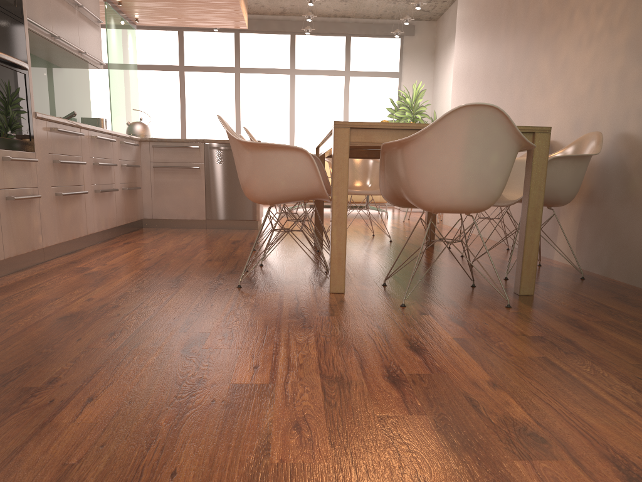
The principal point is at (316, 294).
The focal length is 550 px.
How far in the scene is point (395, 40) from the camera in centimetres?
1025

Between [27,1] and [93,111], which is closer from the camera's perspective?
[27,1]

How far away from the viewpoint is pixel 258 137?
34.5ft

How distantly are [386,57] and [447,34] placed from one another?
4.17 ft

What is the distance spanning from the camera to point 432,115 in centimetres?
1046

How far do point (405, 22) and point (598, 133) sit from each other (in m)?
6.33

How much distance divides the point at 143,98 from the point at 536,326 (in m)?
9.82

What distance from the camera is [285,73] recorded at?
10.3 meters

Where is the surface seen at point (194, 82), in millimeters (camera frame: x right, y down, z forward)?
(-2275, -3928, 10251)

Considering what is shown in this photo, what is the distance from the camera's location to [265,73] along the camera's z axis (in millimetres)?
10266

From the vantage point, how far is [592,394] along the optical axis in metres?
1.50

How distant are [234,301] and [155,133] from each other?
8888 mm

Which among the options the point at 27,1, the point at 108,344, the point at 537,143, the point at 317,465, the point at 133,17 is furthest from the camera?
the point at 133,17

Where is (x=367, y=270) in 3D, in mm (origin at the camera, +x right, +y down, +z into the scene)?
(314, -152, 3420)

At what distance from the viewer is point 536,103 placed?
4.36 metres

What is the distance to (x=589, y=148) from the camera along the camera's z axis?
10.8ft

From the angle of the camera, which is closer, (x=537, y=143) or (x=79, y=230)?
(x=537, y=143)

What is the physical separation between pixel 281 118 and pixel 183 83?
1.90 metres

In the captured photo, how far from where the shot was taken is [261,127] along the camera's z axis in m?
10.5

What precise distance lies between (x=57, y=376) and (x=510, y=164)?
1.96 m

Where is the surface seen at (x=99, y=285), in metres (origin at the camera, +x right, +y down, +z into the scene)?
(-1.09, -0.04, 2.78)

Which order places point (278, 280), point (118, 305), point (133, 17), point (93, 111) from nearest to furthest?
point (118, 305) → point (278, 280) → point (133, 17) → point (93, 111)

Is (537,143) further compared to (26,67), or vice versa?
(26,67)
